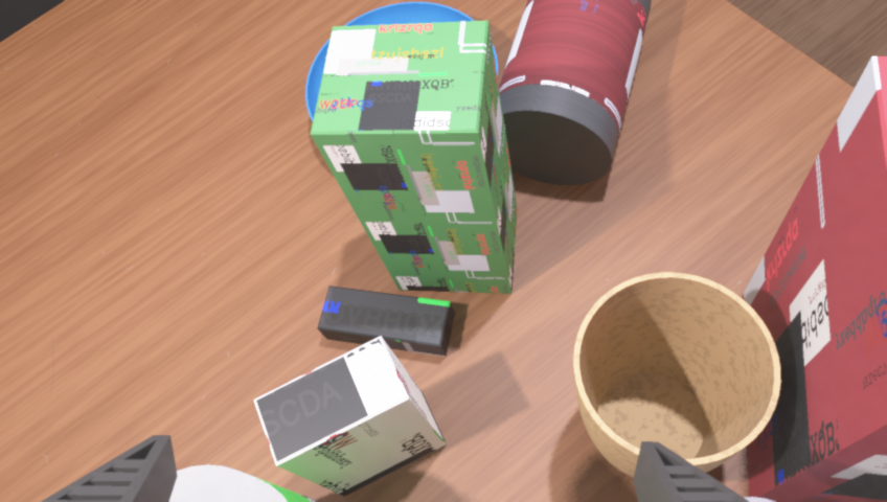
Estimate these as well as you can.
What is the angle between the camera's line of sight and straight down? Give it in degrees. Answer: approx. 27°
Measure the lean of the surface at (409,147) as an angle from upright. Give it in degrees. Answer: approx. 0°
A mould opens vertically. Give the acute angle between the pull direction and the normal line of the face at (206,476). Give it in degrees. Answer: approx. 61°
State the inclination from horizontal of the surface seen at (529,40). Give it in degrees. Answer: approx. 35°
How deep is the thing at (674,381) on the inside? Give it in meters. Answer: approx. 0.091 m
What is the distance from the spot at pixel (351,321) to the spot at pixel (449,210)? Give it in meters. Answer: approx. 0.092 m
